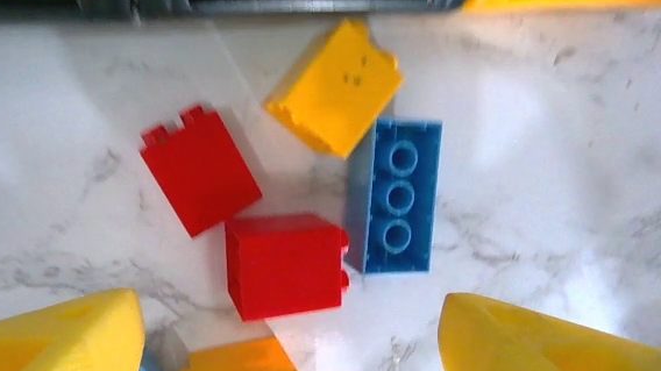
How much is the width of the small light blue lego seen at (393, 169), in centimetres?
3.6 centimetres.
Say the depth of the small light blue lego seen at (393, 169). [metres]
0.184 metres.
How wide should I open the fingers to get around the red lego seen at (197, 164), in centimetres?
3.1 centimetres.
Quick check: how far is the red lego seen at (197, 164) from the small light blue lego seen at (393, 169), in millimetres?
78 millimetres.
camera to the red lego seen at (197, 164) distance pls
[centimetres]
16.7 centimetres.
